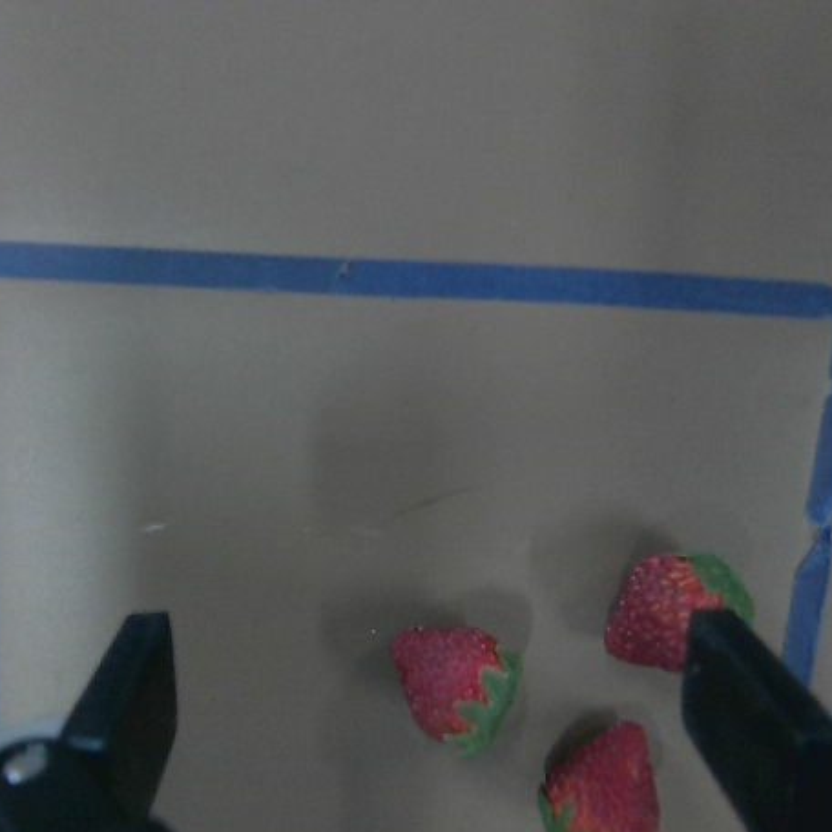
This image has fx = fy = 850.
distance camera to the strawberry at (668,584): 22.1 centimetres
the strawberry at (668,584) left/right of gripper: right
